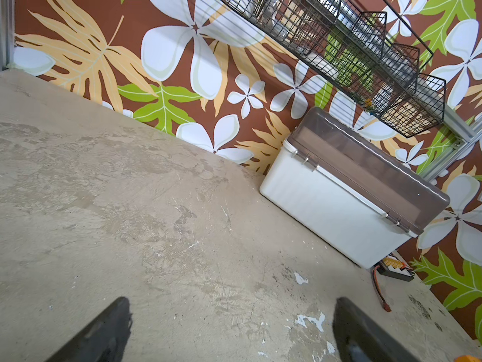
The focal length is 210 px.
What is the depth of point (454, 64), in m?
0.566
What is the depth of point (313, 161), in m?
0.449
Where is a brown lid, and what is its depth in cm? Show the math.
Location: (326, 142)
Edges: (300, 123), (434, 218)
Size in the image = √((434 − 300)² + (218 − 123)²) = 164 px
Actual size ≈ 31.8 cm
Distance from the camera = focal length × actual size ÷ size in the image = 210 × 31.8 ÷ 164 = 40.7 cm
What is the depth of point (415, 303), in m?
0.523
